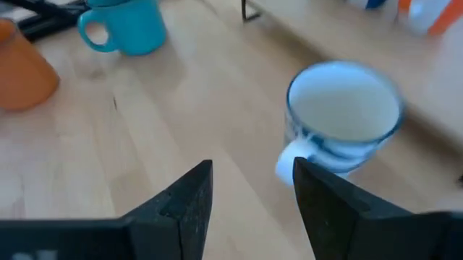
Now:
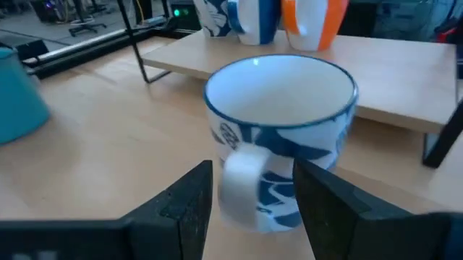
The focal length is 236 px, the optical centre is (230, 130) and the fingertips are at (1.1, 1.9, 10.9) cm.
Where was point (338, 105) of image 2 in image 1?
[378, 134]
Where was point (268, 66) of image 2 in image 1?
[342, 74]
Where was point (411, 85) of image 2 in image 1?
out of view
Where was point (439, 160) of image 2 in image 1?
out of view
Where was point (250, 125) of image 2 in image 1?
[308, 131]
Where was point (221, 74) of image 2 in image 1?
[305, 74]
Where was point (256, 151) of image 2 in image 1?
[307, 144]
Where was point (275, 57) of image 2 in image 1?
[350, 68]
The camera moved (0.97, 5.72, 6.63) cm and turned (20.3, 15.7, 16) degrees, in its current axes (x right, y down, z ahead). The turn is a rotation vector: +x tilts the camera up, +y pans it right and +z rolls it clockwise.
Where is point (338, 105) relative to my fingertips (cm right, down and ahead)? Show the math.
Match in image 1: (378, 134)
Lens distortion: small
Corrected for the turn = (378, 134) rotated by (-20.3, -15.7, -16) degrees = (311, 185)
Disparity in y = 185 - 105 = 80 px
Pixels from centre = 185 - 130 = 55 px
Depth = (focal length * move down - pixels from centre * move ahead) / disparity = (236 * 5.72 - 55 * 6.63) / 80 = (1349.92 - 364.65) / 80 = 985.27 / 80 = 12.3 cm
Right of the camera = (x - centre x) * depth / focal length = (338 - 230) * 12.3 / 236 = 5.6 cm
Down from the camera = (y - centre y) * depth / focal length = (105 - 130) * 12.3 / 236 = -1.3 cm
From the fingertips = (right, down, depth) - fingertips = (5.6, -1.3, 12.3) - (1.1, 1.9, 10.9) = (4.5, -3.2, 1.4) cm
Between the fingers? no
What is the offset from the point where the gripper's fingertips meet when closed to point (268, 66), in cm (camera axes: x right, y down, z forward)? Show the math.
Match in image 1: (342, 74)
Lens distortion: small
Corrected for the turn = (342, 74) rotated by (-20.3, -15.7, -16) degrees = (262, 142)
Disparity in y = 142 - 66 = 76 px
Pixels from centre = 142 - 130 = 12 px
Depth = (focal length * move down - pixels from centre * move ahead) / disparity = (236 * 5.72 - 12 * 6.63) / 76 = (1349.92 - 79.56) / 76 = 1270.36 / 76 = 16.7 cm
Right of the camera = (x - centre x) * depth / focal length = (268 - 230) * 16.7 / 236 = 2.7 cm
Down from the camera = (y - centre y) * depth / focal length = (66 - 130) * 16.7 / 236 = -4.5 cm
From the fingertips = (right, down, depth) - fingertips = (2.7, -4.5, 16.7) - (1.1, 1.9, 10.9) = (1.6, -6.4, 5.8) cm
Between the fingers? no
